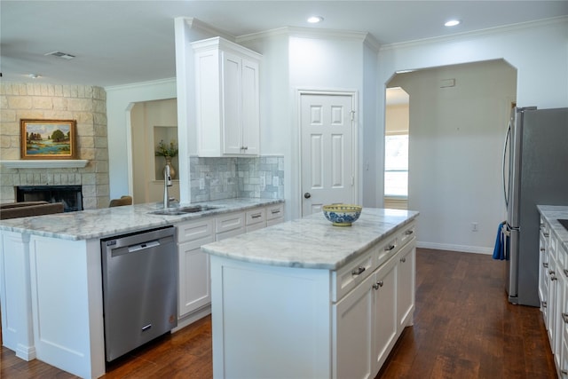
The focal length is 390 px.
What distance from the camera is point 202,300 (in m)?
3.16

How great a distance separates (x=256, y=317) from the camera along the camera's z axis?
5.67 feet

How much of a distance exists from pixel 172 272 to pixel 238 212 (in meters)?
0.89

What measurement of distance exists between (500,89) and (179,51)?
4001 mm

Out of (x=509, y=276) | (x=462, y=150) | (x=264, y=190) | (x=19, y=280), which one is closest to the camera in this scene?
(x=19, y=280)

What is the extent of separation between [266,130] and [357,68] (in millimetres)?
1201

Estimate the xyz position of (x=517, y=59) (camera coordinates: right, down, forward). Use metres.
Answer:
(2.41, -1.33, 4.03)

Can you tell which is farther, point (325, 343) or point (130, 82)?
point (130, 82)

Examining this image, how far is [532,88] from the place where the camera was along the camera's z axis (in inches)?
155

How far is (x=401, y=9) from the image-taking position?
356 cm

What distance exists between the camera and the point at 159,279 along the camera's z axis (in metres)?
2.71

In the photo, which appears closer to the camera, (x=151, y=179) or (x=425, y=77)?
(x=425, y=77)

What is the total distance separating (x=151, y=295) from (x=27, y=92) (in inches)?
226

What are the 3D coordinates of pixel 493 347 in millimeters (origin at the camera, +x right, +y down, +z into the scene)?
(1420, 1073, 2660)

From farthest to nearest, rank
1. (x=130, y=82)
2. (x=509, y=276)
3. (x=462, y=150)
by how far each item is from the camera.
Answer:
(x=130, y=82)
(x=462, y=150)
(x=509, y=276)

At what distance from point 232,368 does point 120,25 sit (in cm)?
352

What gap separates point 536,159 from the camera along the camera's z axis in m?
3.23

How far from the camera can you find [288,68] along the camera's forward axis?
4113mm

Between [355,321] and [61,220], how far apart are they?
2.15 meters

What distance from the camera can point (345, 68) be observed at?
4281 mm

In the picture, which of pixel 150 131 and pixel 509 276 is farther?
pixel 150 131

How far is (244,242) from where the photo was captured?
1.92 m

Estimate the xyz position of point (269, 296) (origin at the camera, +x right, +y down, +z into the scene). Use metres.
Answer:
(-0.06, 0.46, 1.69)
